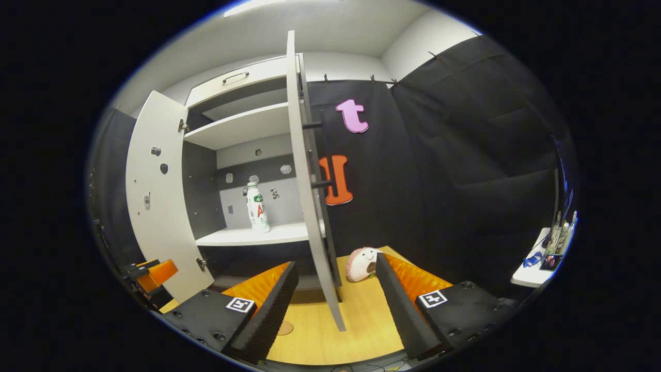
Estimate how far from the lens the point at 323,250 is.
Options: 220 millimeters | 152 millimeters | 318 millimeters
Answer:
220 millimeters
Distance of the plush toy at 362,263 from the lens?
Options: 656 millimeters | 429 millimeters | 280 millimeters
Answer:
656 millimeters
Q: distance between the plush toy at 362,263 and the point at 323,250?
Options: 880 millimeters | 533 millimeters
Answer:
533 millimeters
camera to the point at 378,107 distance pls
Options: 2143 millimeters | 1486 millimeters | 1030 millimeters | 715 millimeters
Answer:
1030 millimeters
